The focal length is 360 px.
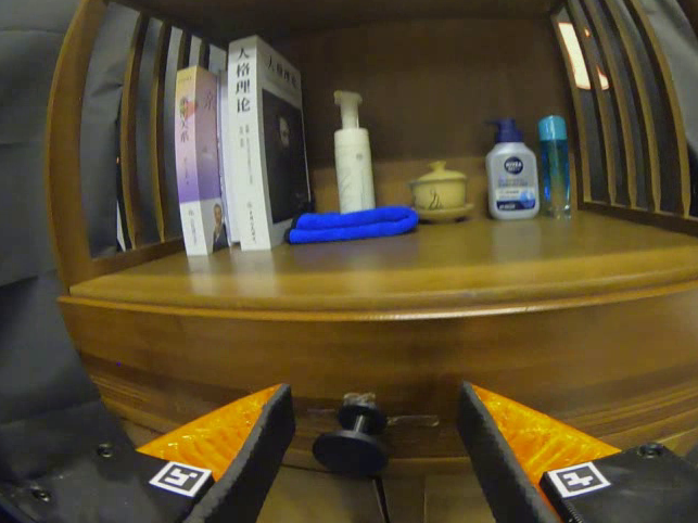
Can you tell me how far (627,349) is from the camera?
142mm

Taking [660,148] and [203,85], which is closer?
[660,148]

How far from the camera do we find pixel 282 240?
1.282 feet

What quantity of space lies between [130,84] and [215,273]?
0.29 m

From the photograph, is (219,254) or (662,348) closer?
(662,348)

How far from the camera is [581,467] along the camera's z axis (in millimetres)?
62

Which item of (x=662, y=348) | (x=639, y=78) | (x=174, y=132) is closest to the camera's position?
(x=662, y=348)

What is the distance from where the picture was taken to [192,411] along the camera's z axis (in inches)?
8.70

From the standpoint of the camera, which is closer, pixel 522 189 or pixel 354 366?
pixel 354 366

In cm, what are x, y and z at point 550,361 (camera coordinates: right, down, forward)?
(10.1, 6.0, 15.4)

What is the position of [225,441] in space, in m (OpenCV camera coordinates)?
(-0.043, 0.068, 0.099)

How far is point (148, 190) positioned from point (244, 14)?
32.0cm

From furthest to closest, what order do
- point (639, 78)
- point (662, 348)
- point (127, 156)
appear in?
point (127, 156)
point (639, 78)
point (662, 348)

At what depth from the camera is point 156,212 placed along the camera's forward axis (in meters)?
0.38

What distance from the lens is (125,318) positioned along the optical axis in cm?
21.8

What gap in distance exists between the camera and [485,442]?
4.02 inches

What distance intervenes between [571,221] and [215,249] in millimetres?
399

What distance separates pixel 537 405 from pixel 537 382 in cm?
1.9

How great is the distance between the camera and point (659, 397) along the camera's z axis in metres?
0.14

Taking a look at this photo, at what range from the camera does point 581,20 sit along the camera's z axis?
27.4 centimetres

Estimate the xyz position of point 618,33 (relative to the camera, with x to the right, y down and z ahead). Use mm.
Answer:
(265, -269, 204)

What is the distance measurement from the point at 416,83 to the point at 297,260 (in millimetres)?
382

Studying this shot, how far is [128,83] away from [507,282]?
0.44m
